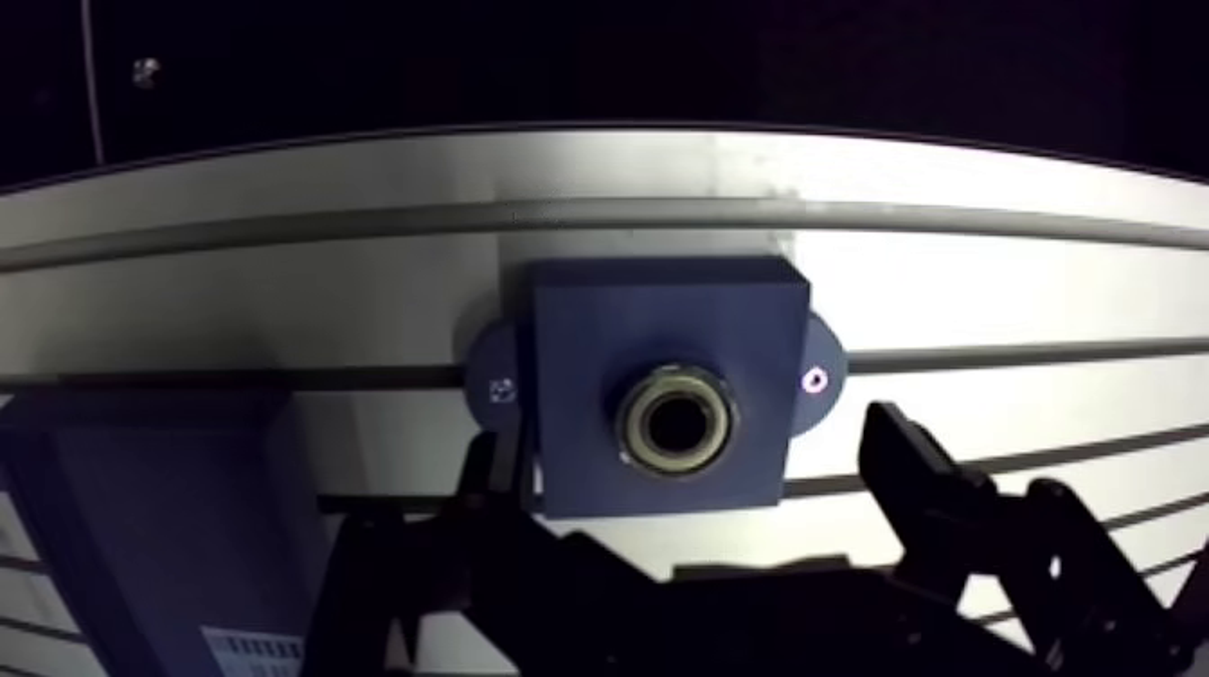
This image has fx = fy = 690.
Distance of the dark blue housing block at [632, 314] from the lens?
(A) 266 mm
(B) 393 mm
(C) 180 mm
C
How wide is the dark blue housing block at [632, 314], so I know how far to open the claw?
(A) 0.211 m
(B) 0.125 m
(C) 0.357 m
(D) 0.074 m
D
